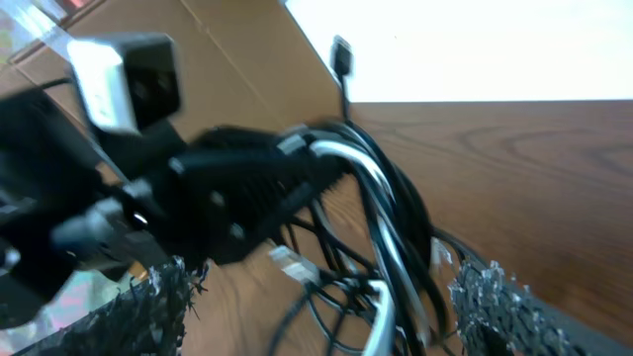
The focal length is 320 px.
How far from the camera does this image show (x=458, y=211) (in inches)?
17.76

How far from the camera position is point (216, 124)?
0.884 meters

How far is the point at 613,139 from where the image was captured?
0.387 m

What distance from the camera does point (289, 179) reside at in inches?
6.36

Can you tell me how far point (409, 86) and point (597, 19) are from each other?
38.3 centimetres

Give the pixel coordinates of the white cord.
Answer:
(354, 152)

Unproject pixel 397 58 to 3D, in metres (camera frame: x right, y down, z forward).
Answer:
(0.186, -0.260, 0.711)

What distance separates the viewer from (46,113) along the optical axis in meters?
0.185

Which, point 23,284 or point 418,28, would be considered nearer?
point 23,284

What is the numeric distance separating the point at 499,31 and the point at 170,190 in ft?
1.749

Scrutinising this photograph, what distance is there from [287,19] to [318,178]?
0.876 metres

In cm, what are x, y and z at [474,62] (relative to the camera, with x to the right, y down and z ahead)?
(28.3, -19.9, 56.1)

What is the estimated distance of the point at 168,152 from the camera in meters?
0.188

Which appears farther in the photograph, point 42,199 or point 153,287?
point 42,199

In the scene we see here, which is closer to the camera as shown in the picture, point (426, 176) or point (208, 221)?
point (208, 221)

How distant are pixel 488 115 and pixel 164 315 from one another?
61.3 centimetres

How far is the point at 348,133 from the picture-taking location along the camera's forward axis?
143mm

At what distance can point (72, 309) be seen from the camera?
2.777 feet
